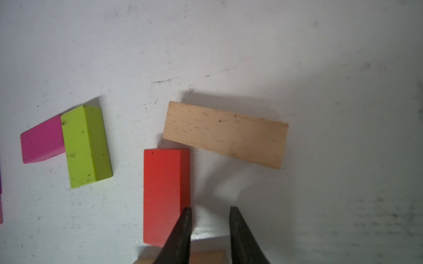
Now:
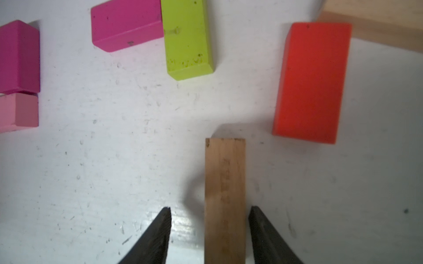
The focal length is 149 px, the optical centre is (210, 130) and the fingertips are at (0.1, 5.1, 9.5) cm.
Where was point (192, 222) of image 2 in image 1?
out of view
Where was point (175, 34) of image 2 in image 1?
[73, 157]
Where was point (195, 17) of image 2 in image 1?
[84, 144]
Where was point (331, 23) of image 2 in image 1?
[167, 149]
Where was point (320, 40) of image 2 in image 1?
[162, 162]
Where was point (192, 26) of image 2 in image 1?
[82, 151]
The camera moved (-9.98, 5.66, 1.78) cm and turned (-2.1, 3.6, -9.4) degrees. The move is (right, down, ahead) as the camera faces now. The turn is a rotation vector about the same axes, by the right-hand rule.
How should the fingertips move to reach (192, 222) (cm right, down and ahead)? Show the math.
In image 1: out of view, so can't triangulate
Depth ≈ 10.7 cm
Right of the camera ≈ -1.3 cm
Down from the camera ≈ 6.2 cm
Offset = (right, down, depth) − fingertips = (-1.3, 6.2, 10.7) − (0.1, 5.1, 9.5) = (-1.4, 1.1, 1.2) cm
Between the fingers? maybe
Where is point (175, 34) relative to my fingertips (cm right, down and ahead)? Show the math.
In image 1: (73, 157)
Lens distortion: small
With the camera's turn undone = (73, 157) rotated by (2.1, -3.6, 9.4) degrees = (53, 128)
Shift in x = 53 − 175 = -122 px
Pixels from centre = 53 − 210 = -157 px
Depth = (focal length × move right − pixels from centre × move ahead) ÷ shift = (149 × (-9.98) − (-157) × 1.78) ÷ (-122) = (-1487.02 − (-279.46)) ÷ (-122) = -1207.56 ÷ (-122) = 9.9 cm
Right of the camera ≈ -2.3 cm
Down from the camera ≈ -6.0 cm
Offset = (right, down, depth) − fingertips = (-2.3, -6.0, 9.9) − (0.1, 5.1, 9.5) = (-2.4, -11.1, 0.4) cm
Between the fingers? no
